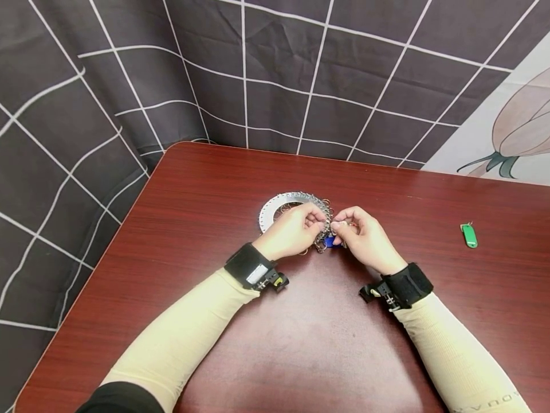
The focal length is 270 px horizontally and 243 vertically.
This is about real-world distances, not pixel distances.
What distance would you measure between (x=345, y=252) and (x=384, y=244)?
11.4 cm

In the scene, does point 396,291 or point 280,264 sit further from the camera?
point 280,264

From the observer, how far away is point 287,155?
66.7 centimetres

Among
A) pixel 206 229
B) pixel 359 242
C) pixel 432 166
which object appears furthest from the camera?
pixel 432 166

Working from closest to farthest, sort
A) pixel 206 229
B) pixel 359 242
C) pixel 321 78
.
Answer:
pixel 359 242
pixel 321 78
pixel 206 229

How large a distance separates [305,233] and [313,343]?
0.639 ft

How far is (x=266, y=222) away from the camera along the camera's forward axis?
532 millimetres

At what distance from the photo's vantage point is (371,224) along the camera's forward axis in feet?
1.404

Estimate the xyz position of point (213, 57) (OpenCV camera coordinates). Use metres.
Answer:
(-0.106, -0.289, 0.485)

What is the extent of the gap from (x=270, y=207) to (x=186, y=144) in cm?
29.1

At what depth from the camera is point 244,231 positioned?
0.542 m

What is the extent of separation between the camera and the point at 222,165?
2.121 feet

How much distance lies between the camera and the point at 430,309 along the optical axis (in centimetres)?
35.8

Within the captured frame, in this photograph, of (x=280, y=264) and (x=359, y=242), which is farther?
(x=280, y=264)

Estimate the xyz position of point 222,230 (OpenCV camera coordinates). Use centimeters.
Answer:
(-10.1, 5.3, 54.2)

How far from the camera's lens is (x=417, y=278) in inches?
14.75

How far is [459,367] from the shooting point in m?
0.324

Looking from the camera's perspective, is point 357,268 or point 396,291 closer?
point 396,291

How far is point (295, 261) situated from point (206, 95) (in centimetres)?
42.1

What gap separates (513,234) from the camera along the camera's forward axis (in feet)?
1.689

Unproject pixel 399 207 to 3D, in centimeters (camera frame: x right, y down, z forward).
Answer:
(27.4, 0.3, 56.7)

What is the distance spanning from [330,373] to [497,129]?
580 mm

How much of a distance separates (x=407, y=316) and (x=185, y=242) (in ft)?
1.336
